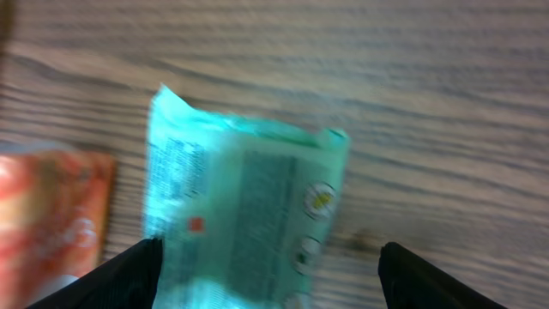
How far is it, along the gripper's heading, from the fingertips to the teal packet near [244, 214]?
1.0 cm

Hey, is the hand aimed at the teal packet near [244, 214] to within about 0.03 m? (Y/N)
Y

